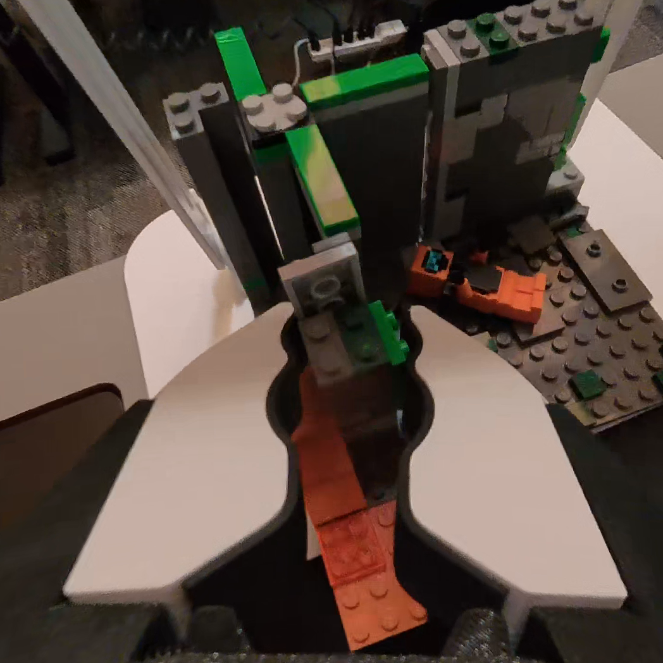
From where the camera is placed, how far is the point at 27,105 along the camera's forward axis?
5.312 feet

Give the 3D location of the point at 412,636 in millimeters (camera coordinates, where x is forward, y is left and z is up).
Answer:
(142, -23, -88)

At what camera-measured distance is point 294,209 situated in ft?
0.461

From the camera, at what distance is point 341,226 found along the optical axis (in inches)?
4.19

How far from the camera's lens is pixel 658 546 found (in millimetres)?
66

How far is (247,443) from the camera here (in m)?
0.084

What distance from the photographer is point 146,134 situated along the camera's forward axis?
0.144 meters

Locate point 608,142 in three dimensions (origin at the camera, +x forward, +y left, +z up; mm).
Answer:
(217, -120, 81)

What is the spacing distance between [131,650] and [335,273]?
73 mm

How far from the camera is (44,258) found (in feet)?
4.230

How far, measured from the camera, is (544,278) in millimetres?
163

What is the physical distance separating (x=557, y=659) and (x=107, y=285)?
0.740ft

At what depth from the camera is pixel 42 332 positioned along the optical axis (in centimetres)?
22.7

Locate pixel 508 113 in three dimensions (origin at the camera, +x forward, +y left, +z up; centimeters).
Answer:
(14.7, -5.1, 6.3)

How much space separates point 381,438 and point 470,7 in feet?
4.827
